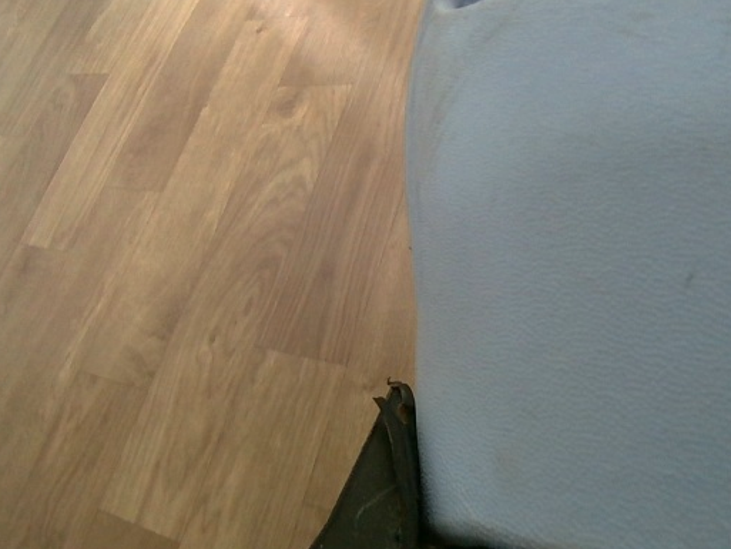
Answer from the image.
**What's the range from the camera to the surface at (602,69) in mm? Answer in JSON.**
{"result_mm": 68}

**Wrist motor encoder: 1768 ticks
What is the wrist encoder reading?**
The wrist encoder reads 1768 ticks.

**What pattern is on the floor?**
The floor has a wood-grain plank pattern.

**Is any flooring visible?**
Yes, flooring is visible on the left.

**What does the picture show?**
A pale blue-grey, leather-like padded surface fills the right side above a wood-plank floor, with a worn dark piece at the bottom edge.

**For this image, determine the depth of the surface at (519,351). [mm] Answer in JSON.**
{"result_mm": 67}

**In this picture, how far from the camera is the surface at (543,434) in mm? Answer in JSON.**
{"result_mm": 64}

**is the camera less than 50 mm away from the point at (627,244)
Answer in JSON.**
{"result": false}

